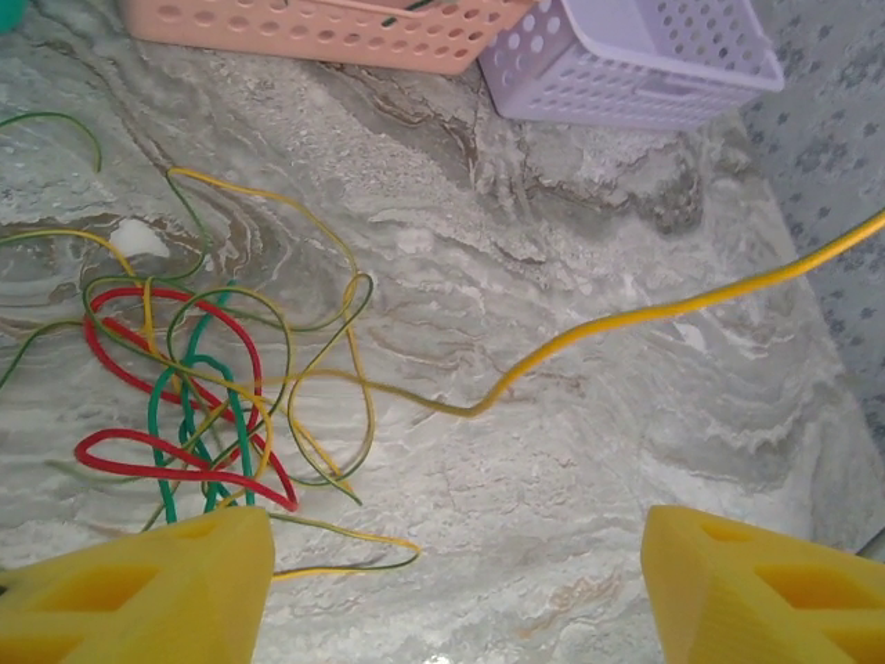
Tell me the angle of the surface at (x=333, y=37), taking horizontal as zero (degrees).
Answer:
81°
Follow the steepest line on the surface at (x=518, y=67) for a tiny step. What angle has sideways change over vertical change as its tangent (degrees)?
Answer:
8°
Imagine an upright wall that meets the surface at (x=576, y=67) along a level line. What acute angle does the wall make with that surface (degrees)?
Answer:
13°
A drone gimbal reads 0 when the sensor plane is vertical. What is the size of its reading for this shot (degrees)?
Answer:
54°
